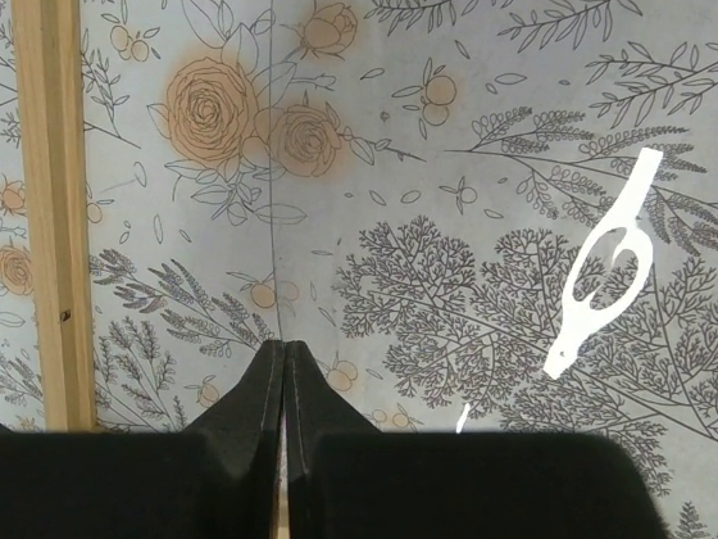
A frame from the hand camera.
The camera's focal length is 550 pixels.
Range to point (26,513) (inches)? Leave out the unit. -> 1.1
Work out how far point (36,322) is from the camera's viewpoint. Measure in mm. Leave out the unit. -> 250
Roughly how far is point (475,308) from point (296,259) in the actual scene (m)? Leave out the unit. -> 0.071
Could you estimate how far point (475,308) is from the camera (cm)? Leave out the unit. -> 21.0
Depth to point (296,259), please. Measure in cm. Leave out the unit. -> 22.2
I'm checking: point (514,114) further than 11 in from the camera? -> nope
